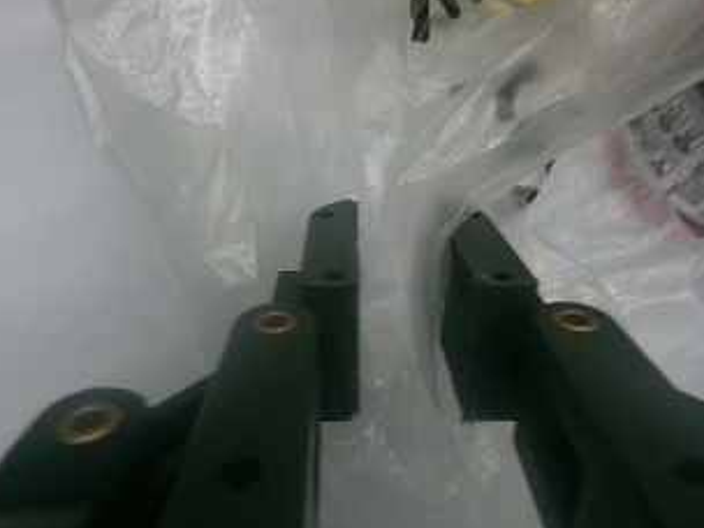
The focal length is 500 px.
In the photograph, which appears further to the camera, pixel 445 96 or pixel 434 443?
pixel 445 96

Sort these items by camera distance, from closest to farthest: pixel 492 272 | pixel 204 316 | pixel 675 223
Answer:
pixel 492 272, pixel 204 316, pixel 675 223

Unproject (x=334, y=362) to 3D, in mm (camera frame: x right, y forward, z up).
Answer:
(-3, 84, -16)

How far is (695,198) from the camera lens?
12.4cm

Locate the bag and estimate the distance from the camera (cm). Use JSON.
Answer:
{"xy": [195, 121], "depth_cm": 13.7}

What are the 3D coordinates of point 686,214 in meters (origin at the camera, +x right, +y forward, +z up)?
(0.087, 0.128, 0.013)

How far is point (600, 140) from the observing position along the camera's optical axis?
13.7cm

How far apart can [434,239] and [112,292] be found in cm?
7.6

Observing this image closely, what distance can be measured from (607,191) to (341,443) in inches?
3.79

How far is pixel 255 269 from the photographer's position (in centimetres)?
11.7

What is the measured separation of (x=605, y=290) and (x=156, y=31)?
0.144 m

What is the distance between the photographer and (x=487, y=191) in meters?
0.127

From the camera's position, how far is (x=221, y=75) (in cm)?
14.5

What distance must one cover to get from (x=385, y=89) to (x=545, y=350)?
0.096m

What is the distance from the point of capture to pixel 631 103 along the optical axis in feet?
0.438

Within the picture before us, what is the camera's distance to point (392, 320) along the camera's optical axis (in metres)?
0.111

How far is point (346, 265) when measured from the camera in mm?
86
